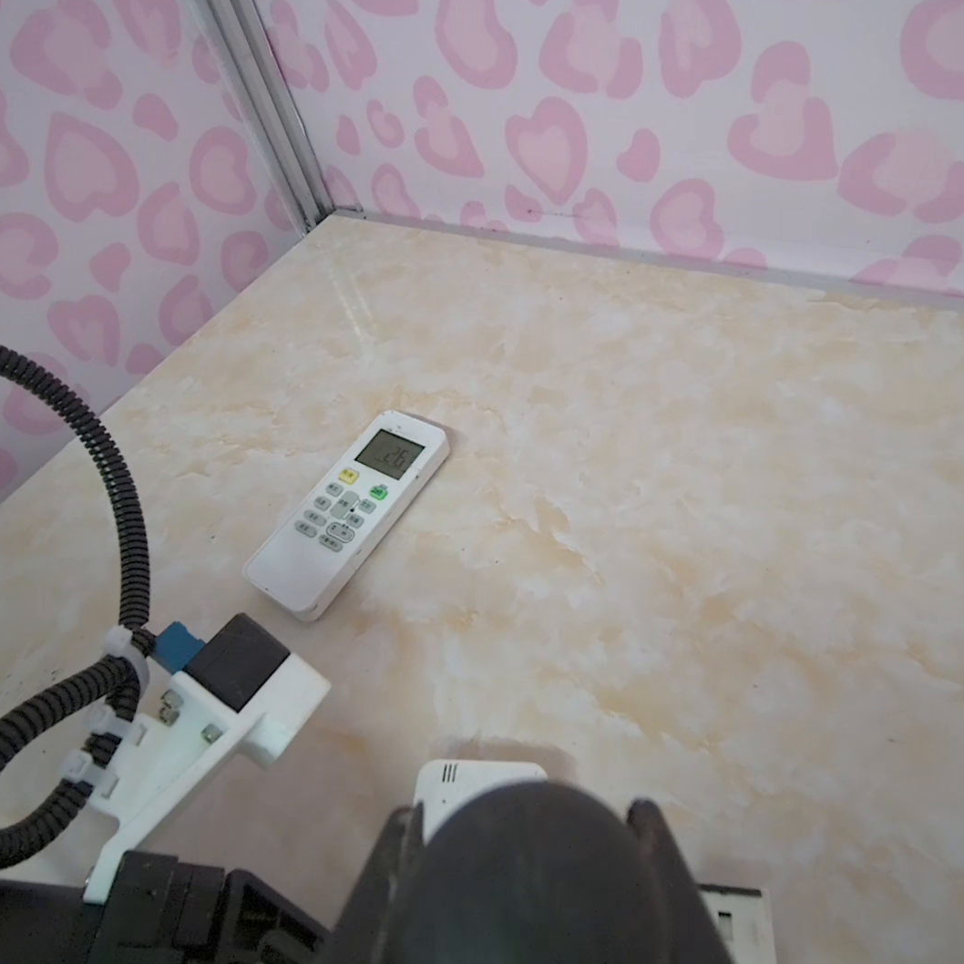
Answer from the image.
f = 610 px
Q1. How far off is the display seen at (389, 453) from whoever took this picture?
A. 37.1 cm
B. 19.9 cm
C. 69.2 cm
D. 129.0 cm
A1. A. 37.1 cm

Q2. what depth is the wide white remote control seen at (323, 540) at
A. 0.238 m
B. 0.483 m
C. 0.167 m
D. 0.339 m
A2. D. 0.339 m

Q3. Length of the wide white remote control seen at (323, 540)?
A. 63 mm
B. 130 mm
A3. B. 130 mm

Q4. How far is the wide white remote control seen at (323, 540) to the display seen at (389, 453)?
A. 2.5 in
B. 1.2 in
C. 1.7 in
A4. A. 2.5 in

